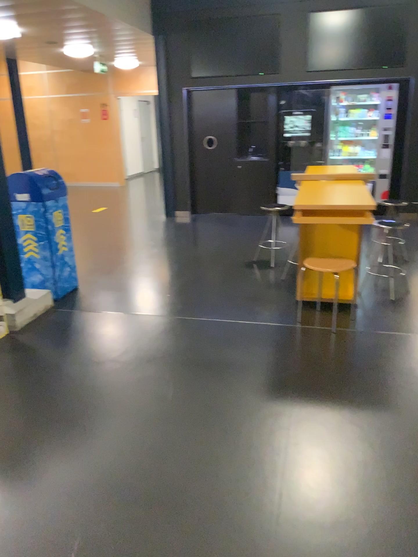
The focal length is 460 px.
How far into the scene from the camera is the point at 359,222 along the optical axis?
3.25m

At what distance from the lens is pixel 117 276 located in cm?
450

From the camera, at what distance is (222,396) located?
8.26 feet

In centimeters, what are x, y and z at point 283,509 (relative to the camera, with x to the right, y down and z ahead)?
(29, 91, 178)

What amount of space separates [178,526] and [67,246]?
9.10ft

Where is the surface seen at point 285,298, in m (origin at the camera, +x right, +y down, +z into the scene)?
(0.64, 0.21, 3.84)

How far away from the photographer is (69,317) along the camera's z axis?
142 inches

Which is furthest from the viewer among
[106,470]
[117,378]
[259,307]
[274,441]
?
[259,307]

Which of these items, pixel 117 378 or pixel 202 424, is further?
pixel 117 378

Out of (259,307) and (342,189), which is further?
(259,307)

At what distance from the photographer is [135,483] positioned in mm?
1934

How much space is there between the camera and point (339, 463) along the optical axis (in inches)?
79.1

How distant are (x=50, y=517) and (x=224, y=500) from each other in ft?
2.21

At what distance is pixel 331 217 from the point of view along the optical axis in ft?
10.3

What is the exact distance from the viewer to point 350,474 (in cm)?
194

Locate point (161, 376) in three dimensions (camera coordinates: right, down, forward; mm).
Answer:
(-277, 613, 2730)

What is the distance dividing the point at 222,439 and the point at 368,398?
2.79 ft

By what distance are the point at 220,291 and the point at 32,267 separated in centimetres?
157

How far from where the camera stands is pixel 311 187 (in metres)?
3.42

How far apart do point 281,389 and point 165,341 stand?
0.93 metres

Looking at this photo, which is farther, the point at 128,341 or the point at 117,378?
the point at 128,341

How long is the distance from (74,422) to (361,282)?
252 centimetres

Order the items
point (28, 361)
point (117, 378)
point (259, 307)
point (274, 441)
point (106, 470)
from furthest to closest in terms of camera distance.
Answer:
point (259, 307)
point (28, 361)
point (117, 378)
point (274, 441)
point (106, 470)
